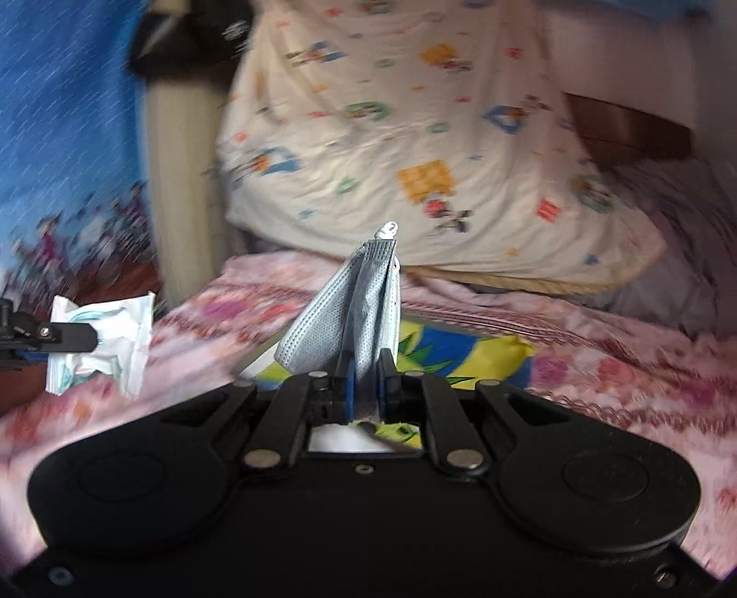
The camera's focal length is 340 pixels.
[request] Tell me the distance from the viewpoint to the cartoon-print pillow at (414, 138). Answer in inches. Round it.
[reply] 32 in.
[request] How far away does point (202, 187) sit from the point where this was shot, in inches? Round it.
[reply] 46 in.
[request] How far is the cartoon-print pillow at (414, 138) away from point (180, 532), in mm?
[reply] 902 mm.
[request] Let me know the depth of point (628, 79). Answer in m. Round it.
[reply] 0.86 m.
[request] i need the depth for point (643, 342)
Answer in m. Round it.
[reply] 0.48 m.
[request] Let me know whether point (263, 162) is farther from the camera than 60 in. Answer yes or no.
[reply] No.
